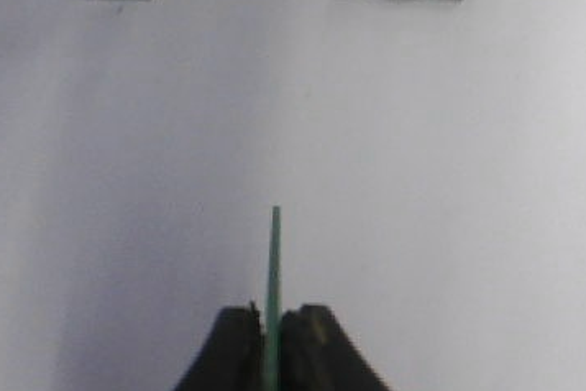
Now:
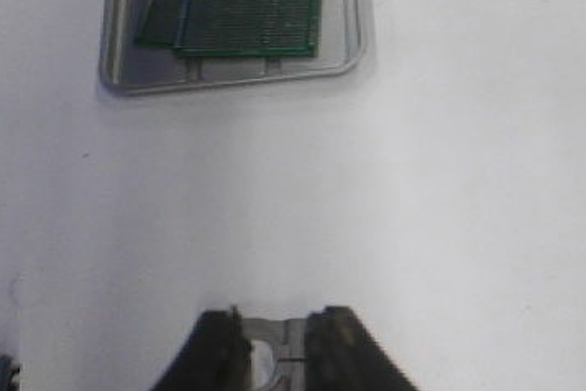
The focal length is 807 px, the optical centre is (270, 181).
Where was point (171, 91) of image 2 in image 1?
out of view
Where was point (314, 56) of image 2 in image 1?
out of view
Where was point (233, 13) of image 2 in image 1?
out of view
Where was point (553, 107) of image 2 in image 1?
out of view
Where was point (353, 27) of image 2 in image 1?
out of view
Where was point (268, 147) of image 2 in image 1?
out of view
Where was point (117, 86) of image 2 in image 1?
out of view
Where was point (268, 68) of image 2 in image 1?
out of view
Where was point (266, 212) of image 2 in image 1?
out of view
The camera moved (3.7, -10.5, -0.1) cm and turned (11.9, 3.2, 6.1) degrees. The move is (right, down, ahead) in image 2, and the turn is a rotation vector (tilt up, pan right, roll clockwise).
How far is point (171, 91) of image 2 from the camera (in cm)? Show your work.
Match in image 1: out of view, so can't triangulate
Depth ≈ 41.8 cm
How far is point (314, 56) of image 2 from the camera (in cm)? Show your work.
Match in image 1: out of view, so can't triangulate
Depth ≈ 41.3 cm
